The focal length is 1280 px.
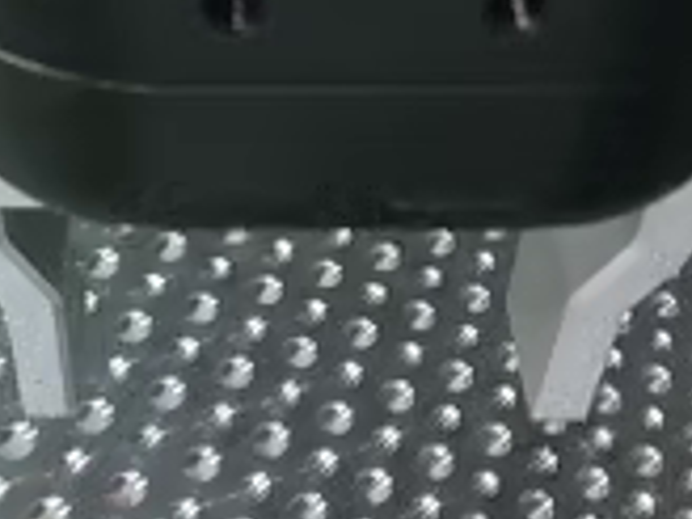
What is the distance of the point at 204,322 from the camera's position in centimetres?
32.5

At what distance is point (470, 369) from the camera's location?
35.0cm

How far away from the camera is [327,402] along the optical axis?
326mm

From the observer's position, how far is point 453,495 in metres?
0.32

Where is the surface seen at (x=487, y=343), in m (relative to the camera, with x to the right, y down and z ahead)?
(0.039, 0.023, 0.357)

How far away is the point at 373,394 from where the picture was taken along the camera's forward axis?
332 mm

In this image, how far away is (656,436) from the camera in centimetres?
36.0

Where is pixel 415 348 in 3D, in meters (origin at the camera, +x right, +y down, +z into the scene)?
(0.019, 0.024, 0.348)

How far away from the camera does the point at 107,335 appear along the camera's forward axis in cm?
31.2

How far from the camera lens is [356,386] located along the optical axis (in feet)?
1.09

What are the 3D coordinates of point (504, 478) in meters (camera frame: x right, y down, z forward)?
(0.040, 0.056, 0.332)

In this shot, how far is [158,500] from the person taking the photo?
0.29 meters
